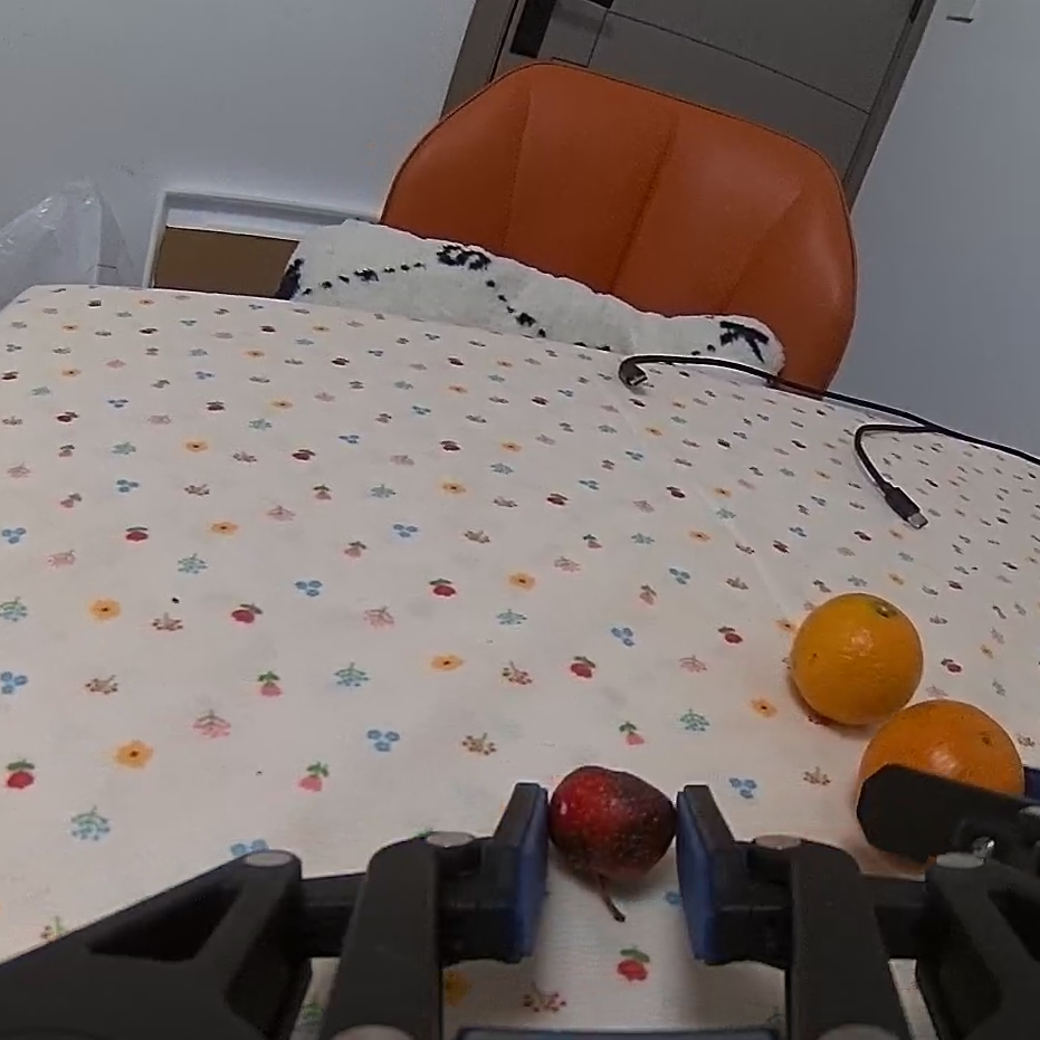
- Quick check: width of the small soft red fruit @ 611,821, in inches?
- Close to 1.0 in.
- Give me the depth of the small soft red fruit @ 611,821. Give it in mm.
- About 149 mm from the camera.
